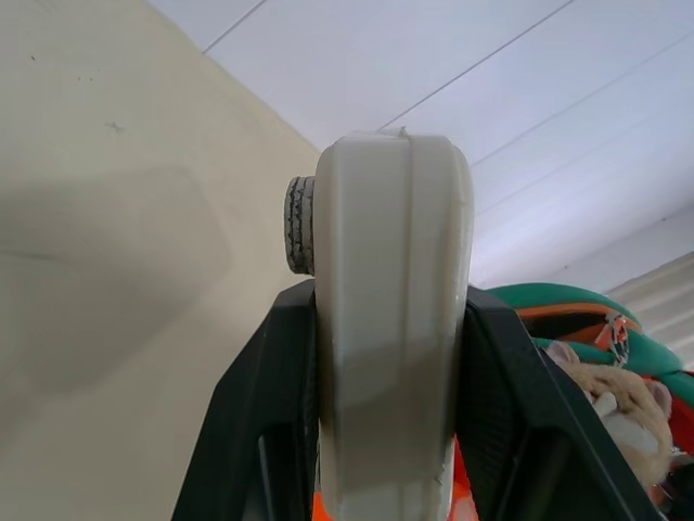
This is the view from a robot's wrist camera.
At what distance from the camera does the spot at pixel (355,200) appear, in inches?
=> 2.8
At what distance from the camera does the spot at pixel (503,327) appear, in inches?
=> 2.8
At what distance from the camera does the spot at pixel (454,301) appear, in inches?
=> 2.8
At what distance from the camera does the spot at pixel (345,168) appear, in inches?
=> 2.8
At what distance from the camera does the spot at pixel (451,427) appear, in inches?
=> 3.1
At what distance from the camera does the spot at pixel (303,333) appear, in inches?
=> 2.8
